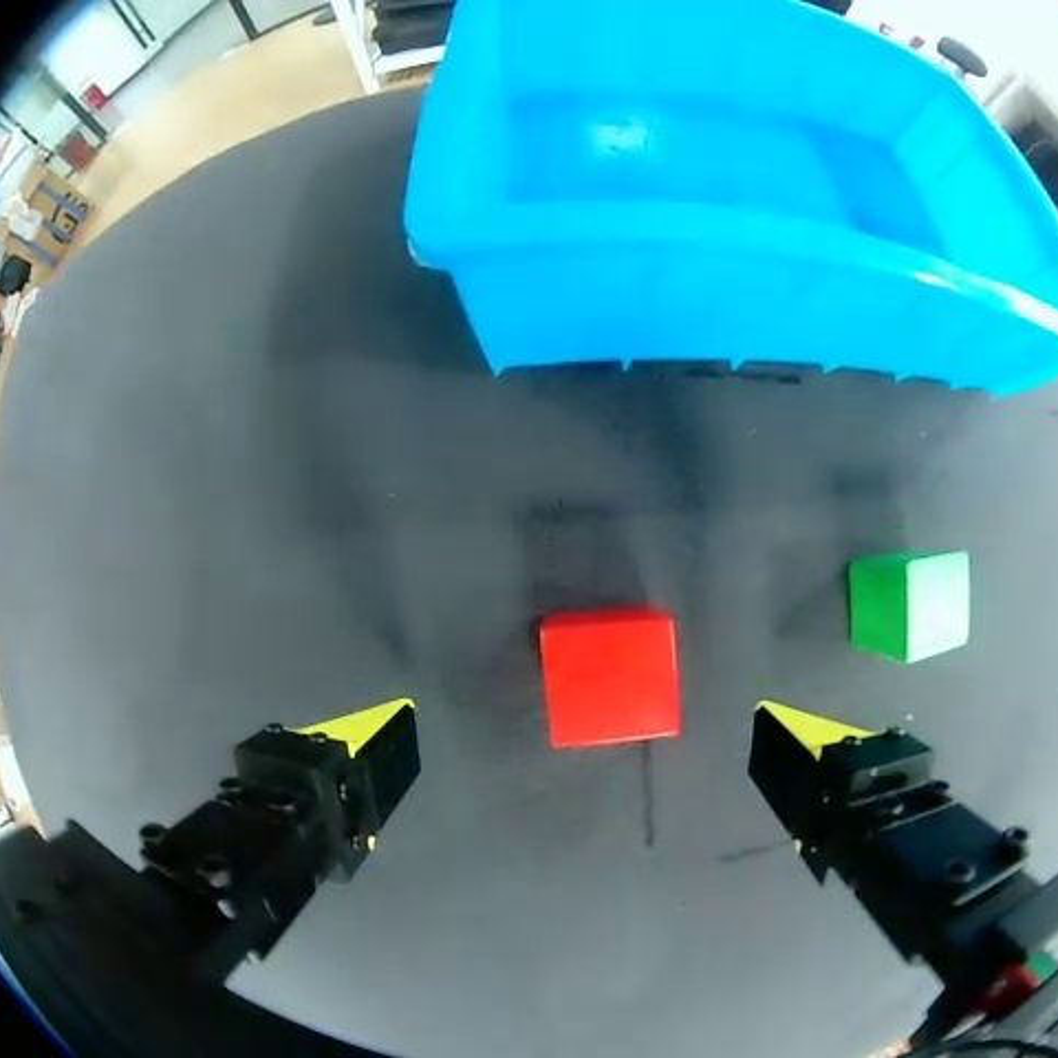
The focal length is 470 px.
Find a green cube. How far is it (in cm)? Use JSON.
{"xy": [909, 607], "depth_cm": 10.2}
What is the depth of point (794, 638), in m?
0.128
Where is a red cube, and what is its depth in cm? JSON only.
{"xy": [607, 677], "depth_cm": 9.9}
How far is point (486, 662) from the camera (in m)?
0.124
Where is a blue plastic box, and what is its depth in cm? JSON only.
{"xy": [739, 309], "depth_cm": 9.2}
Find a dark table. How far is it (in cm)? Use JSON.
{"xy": [190, 508], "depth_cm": 11.9}
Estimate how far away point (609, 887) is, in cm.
12.1
